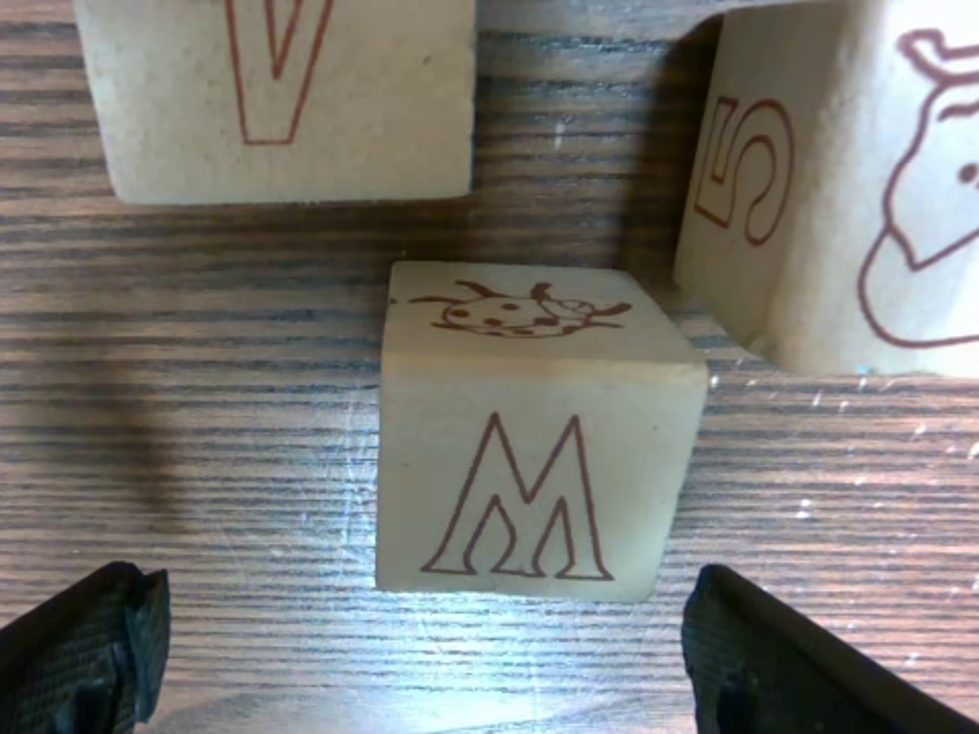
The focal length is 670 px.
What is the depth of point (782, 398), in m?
0.094
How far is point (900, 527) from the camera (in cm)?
10.3
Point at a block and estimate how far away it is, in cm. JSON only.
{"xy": [547, 376], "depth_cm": 6.2}
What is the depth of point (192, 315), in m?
0.092
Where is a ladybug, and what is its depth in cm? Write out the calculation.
Pixel: (537, 317)
Edges: (445, 308), (622, 313)
Size in pixels = √((622 − 445)² + (313 − 308)²) = 177 px
Physical size ≈ 1.9 cm
Distance = focal length × physical size ÷ size in pixels = 670 × 1.9 ÷ 177 = 7.2 cm
